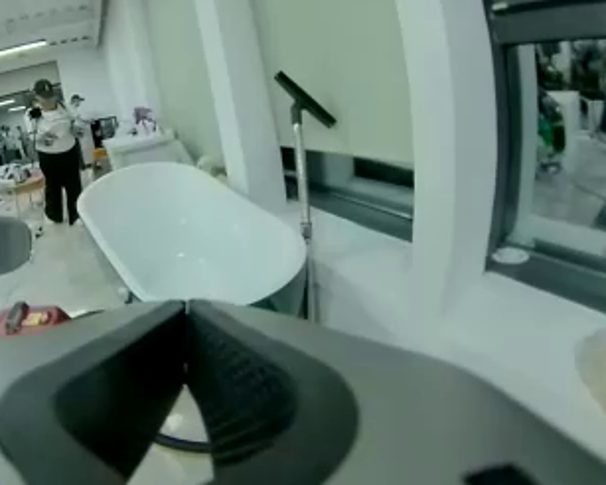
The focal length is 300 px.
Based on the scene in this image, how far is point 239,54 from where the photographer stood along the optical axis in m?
1.067

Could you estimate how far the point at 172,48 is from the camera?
1784 millimetres

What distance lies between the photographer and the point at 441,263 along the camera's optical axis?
66.3 centimetres

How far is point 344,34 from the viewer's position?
0.807 m

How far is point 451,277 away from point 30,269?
2613mm

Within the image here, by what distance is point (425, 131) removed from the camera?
22.35 inches

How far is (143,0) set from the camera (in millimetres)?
1874

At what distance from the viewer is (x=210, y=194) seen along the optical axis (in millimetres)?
1455

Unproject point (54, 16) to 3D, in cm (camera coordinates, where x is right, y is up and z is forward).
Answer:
(-341.9, 315.5, 238.4)

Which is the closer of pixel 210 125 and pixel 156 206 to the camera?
pixel 156 206

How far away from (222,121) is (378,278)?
941 millimetres

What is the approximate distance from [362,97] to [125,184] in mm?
1271

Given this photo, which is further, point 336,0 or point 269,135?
point 269,135

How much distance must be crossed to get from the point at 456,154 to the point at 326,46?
1.995 ft

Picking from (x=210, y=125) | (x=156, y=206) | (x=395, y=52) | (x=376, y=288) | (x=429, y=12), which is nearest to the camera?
(x=429, y=12)

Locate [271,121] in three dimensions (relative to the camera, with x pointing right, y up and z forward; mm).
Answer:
(-119, 532, 1264)

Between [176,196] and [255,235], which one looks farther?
[176,196]

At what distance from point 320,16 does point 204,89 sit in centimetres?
111.5

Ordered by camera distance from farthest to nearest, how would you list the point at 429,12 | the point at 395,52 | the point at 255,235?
the point at 255,235 → the point at 395,52 → the point at 429,12

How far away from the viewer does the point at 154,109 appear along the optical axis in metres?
2.365

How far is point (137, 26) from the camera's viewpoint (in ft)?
6.418

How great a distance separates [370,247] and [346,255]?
9.1 cm

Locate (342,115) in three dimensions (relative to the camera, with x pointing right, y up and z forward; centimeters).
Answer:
(15.0, 41.1, 97.1)
